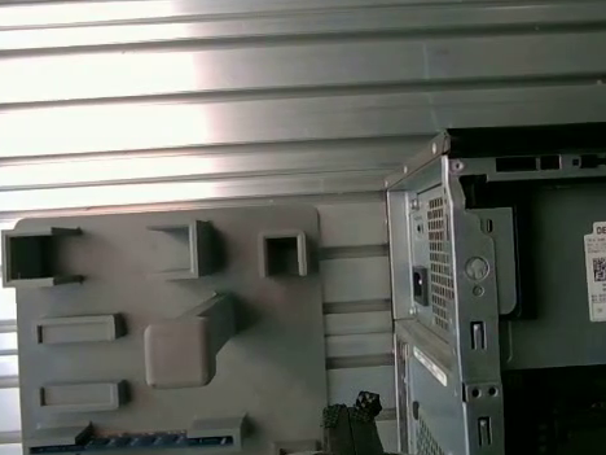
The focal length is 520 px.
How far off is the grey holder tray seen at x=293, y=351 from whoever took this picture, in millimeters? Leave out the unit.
367
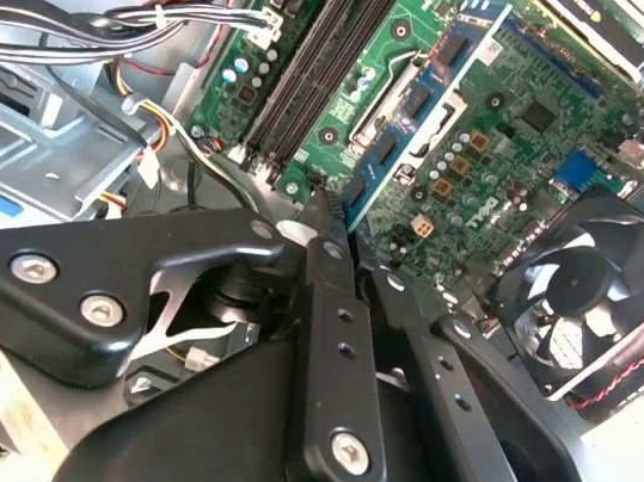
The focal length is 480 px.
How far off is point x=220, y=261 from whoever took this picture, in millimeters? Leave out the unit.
102
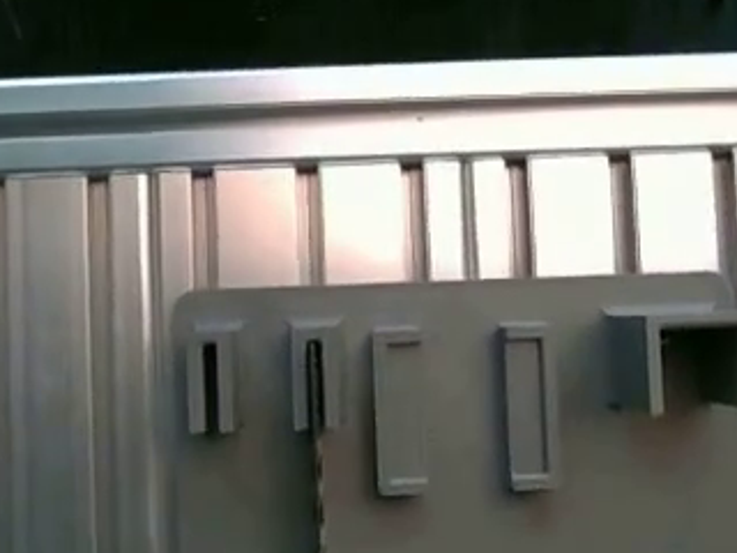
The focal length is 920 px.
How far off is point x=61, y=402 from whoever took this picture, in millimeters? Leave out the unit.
337
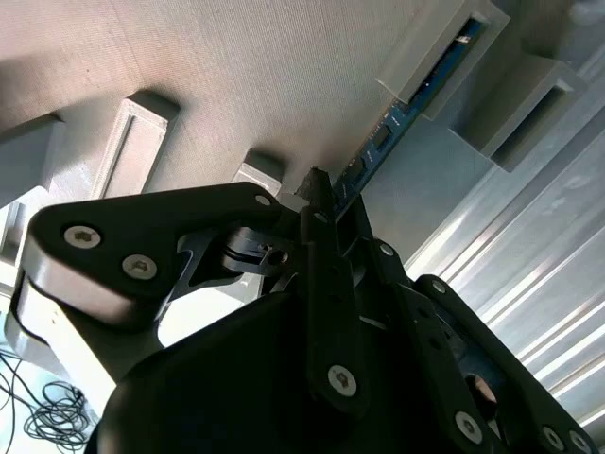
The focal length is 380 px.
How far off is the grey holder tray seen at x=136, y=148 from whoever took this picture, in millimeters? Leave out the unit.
141
